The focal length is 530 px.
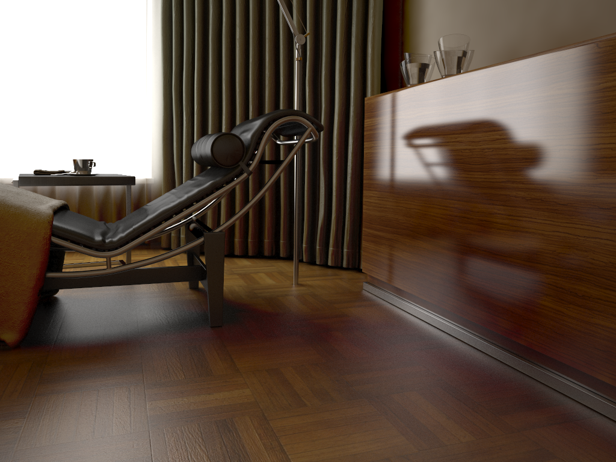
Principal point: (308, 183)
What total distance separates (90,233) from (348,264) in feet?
4.82

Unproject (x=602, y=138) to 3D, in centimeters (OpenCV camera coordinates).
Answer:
(69, -11, 125)

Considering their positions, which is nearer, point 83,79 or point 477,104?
point 477,104

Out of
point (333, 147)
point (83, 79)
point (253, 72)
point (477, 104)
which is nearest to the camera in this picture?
point (477, 104)

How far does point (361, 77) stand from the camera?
292 cm

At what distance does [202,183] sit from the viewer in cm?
202

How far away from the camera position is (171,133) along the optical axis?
353 cm

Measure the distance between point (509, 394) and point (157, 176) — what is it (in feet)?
9.13

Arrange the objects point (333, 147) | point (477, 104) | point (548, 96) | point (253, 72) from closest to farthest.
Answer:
point (548, 96) < point (477, 104) < point (333, 147) < point (253, 72)

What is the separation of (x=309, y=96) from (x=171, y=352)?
1793 mm

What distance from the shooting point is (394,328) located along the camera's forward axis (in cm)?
192

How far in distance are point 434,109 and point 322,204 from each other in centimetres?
122

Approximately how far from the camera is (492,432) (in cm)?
117

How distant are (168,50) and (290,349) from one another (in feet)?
8.00

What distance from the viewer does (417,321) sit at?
2.00 meters

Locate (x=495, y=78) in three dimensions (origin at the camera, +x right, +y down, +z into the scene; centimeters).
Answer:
(57, -32, 161)

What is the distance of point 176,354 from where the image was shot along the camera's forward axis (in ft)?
5.34

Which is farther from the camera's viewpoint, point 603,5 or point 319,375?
point 603,5

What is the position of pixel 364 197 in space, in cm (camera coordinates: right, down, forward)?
(26, 6, 247)

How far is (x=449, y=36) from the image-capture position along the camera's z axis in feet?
6.67

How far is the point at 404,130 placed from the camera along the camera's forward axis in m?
2.12

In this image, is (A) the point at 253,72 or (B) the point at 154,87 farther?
(B) the point at 154,87

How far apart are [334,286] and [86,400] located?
1.42 meters
